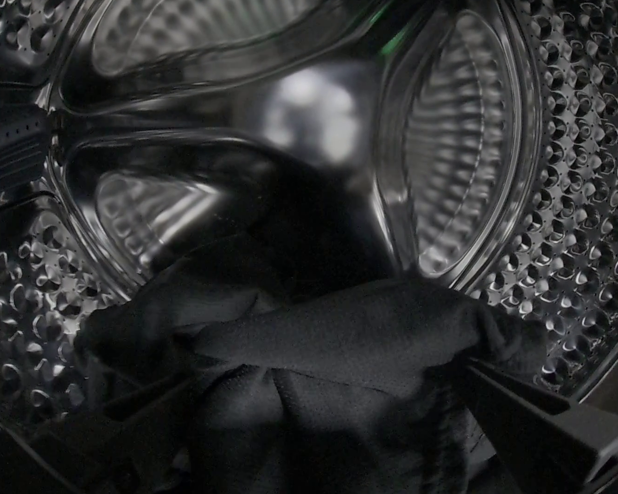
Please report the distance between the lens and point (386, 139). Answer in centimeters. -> The depth is 16.0 cm.
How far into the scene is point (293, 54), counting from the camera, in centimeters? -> Point (293, 54) sits about 13.1 cm away.
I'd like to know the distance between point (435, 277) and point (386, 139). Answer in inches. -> I'd say 7.0 in.
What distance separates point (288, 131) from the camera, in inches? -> Estimated at 6.0 in.
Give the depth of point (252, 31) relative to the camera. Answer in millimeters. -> Point (252, 31) sits about 128 mm away.
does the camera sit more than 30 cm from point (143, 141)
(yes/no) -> No.
